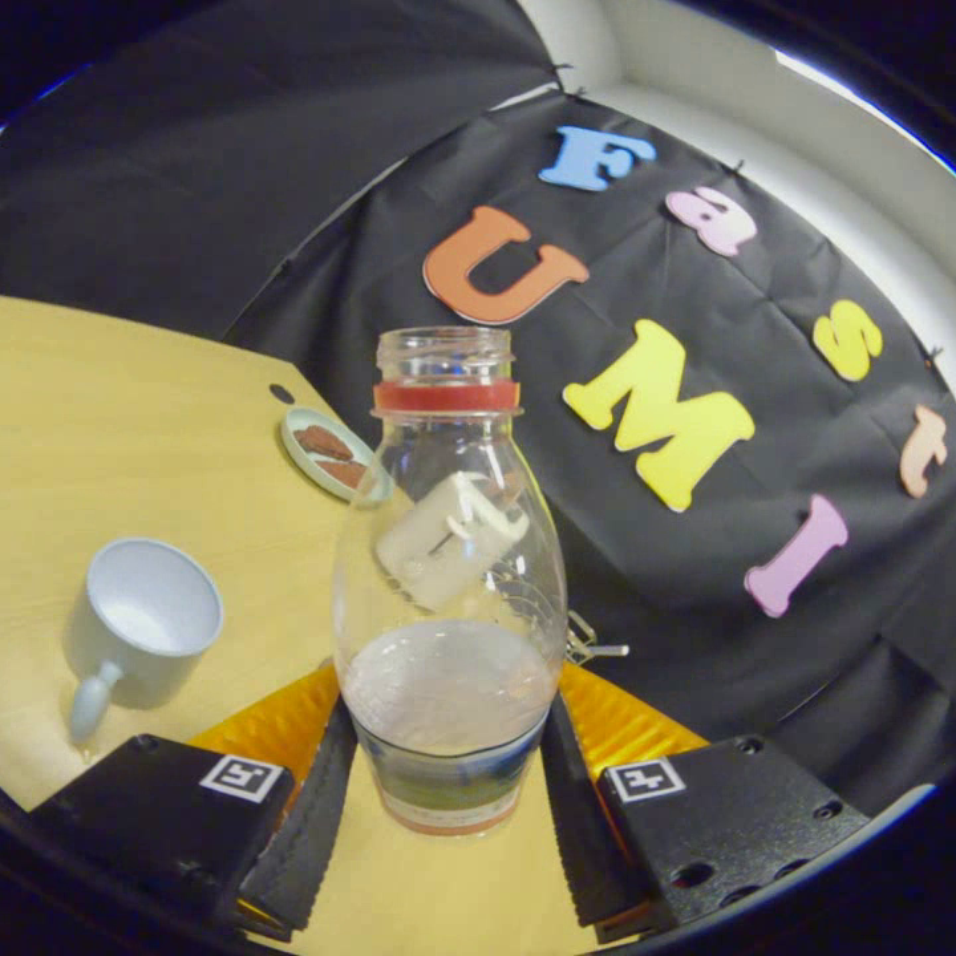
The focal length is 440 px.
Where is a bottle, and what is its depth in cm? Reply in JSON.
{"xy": [450, 568], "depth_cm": 9.0}
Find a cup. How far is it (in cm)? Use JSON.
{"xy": [154, 602], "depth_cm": 20.2}
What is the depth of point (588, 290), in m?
0.82
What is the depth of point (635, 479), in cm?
79.2
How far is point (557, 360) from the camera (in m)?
0.83
